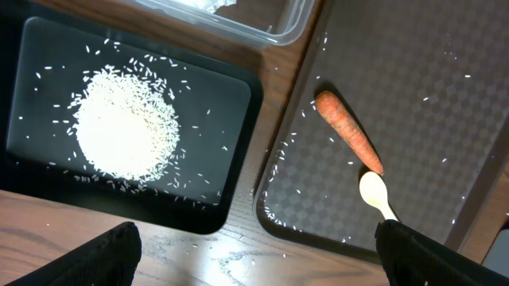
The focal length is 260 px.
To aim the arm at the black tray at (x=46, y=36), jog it 22.2 cm to the left and 5.4 cm up.
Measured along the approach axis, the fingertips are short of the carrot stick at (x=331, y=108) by 21.1 cm.
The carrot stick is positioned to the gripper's right.
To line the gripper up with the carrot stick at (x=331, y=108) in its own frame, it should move 8.5 cm to the right and 2.1 cm down.
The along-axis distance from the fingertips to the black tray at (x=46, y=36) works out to 22.1 cm.
